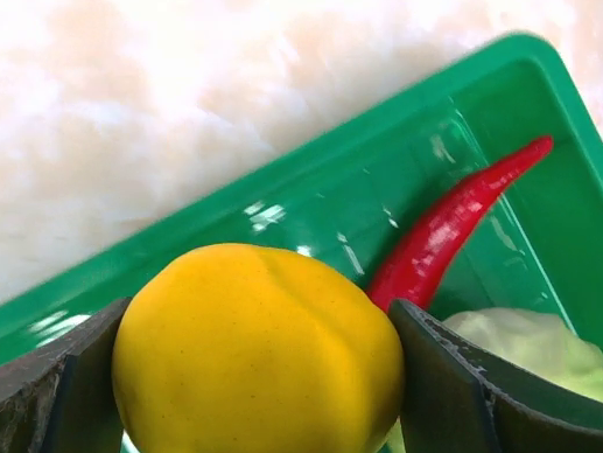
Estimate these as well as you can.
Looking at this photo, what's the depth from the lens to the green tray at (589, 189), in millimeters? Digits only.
218

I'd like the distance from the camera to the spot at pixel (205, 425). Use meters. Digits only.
0.097

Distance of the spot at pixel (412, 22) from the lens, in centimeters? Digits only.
27.0

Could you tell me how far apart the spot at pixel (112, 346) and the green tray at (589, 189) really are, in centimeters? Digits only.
20.0

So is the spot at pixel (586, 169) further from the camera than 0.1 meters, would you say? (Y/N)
Y

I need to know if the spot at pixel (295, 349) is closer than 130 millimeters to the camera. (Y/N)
Y

